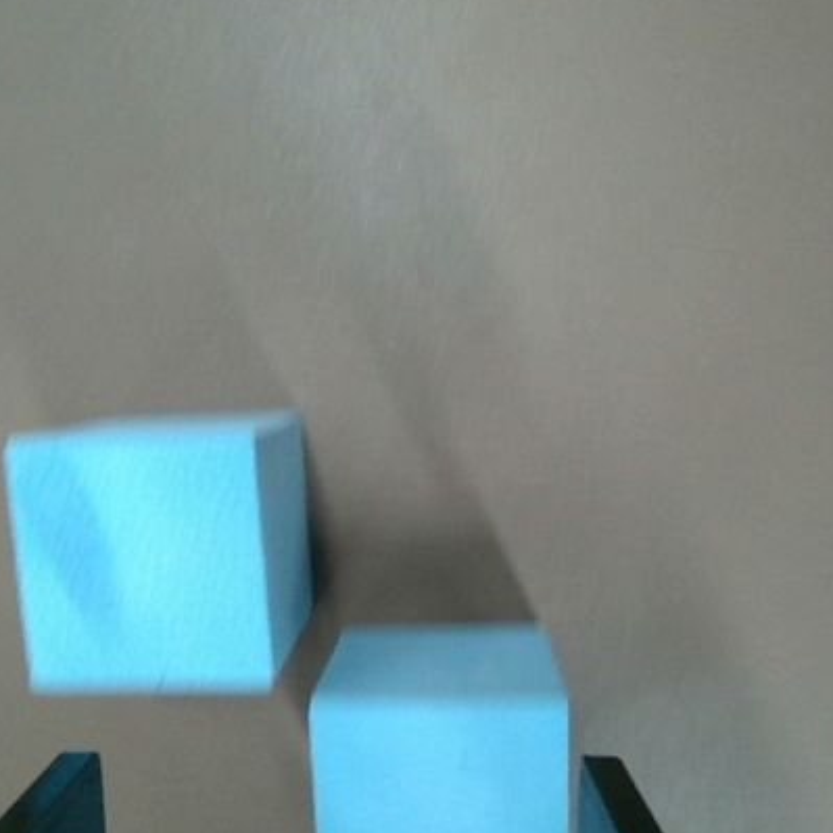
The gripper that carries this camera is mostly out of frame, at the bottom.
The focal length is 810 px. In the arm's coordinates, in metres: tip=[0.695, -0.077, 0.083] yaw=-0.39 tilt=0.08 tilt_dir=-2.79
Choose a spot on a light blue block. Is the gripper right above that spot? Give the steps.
Light blue block: pixel (437, 721)
Going straight down, the gripper lands at: (354, 738)
Offset right in the picture ≈ 0.020 m
Offset up in the picture ≈ 0.005 m
Picture right, in the arm's axes = (cos(yaw), sin(yaw)) = (cos(-0.39), sin(-0.39)) = (0.925, -0.380)
Picture up, in the arm's axes = (-sin(yaw), cos(yaw)) = (0.380, 0.925)
Move = offset right × picture right + offset up × picture up = 0.020 × (0.925, -0.380) + 0.005 × (0.380, 0.925) = (0.020, -0.003) m
New position = tip + move = (0.695, -0.077) + (0.020, -0.003) = (0.715, -0.080) m
Length of the move = √(0.020² + (-0.003)²) = 0.02022 m
Lined up (within 0.02 m)? 0.02022 ≥ 0.02, so no
